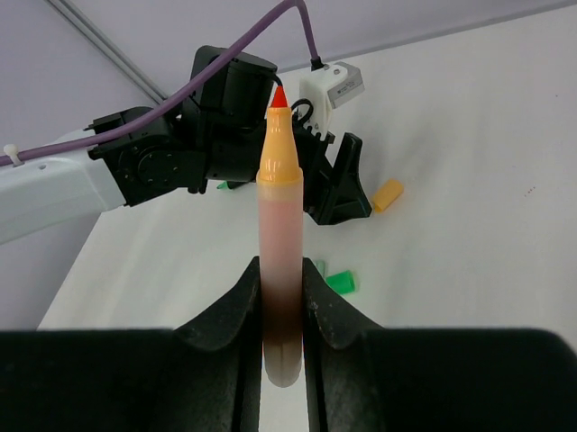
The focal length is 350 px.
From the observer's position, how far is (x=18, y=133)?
0.718 meters

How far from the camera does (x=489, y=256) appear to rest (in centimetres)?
35.6

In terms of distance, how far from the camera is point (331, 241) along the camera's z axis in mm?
460

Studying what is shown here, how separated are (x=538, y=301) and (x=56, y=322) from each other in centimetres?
78.8

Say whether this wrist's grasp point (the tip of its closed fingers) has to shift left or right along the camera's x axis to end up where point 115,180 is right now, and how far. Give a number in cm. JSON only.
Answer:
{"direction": "left", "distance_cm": 13.6}

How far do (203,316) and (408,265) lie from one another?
34.5 cm

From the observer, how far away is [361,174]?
0.490 meters

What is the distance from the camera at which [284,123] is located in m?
0.102

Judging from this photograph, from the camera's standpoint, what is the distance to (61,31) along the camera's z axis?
77.1 centimetres

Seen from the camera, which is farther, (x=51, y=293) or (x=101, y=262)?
(x=51, y=293)

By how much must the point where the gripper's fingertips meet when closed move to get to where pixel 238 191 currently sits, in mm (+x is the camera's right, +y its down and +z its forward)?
(-81, -65, 455)

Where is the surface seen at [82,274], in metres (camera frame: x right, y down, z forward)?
(-0.423, 0.119, 0.724)

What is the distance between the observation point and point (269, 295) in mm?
115

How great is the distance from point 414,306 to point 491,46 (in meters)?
0.383

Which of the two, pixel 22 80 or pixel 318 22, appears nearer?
pixel 318 22

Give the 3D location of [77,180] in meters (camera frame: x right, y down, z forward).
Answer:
(-0.162, -0.028, 0.272)

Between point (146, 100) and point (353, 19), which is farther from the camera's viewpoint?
point (146, 100)

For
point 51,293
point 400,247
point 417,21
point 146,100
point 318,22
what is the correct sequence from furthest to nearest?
point 146,100, point 51,293, point 318,22, point 417,21, point 400,247

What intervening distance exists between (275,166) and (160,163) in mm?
214

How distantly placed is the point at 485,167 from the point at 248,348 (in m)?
0.419

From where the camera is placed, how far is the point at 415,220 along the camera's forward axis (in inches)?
16.38

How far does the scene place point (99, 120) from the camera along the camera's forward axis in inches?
12.08

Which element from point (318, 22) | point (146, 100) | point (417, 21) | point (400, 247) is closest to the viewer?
point (400, 247)

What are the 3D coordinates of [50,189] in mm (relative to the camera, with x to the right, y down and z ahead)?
(-181, -21, 268)

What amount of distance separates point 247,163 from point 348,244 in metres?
0.182

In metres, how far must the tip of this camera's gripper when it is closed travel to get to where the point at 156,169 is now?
0.186

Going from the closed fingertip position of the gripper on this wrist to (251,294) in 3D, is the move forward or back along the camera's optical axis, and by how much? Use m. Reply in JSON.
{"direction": "back", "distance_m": 0.046}
